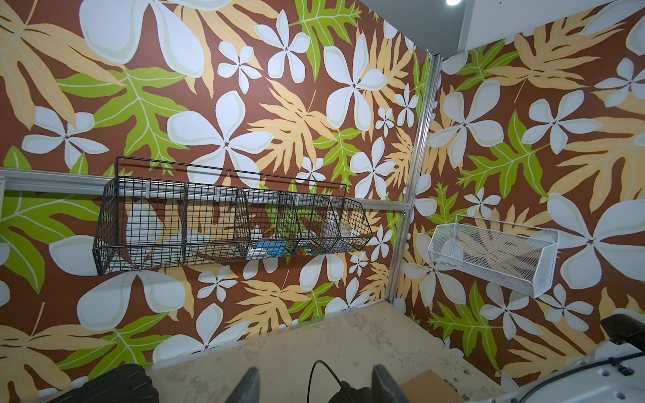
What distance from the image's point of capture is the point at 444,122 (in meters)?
0.837

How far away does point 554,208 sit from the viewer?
578 mm

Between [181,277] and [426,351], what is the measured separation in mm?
718

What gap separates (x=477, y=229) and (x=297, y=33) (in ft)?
2.472

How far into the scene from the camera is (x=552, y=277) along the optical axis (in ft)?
1.865

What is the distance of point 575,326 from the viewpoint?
541 millimetres

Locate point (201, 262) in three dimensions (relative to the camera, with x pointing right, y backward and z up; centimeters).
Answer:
(-27.0, -50.7, -13.3)

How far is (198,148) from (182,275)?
0.917 feet

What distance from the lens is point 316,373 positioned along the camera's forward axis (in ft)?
1.751

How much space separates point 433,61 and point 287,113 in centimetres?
65.5

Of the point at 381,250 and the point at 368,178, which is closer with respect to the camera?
the point at 368,178

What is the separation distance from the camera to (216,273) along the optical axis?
572 millimetres

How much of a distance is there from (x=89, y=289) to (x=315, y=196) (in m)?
0.518

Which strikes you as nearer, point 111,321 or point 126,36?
point 126,36

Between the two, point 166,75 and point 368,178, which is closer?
point 166,75

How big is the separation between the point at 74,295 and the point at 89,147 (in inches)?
10.55

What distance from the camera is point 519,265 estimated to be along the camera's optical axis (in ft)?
2.069

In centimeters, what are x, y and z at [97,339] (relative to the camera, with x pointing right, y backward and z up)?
(-46.1, -46.3, -26.9)

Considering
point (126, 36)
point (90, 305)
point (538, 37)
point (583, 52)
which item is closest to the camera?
point (126, 36)

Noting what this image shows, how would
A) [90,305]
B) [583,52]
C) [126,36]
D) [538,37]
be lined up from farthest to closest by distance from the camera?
[538,37] → [583,52] → [90,305] → [126,36]

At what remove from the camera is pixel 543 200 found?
0.595 meters

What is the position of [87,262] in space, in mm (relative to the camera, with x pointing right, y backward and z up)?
(-445, -428, -113)

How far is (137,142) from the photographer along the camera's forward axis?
1.401ft
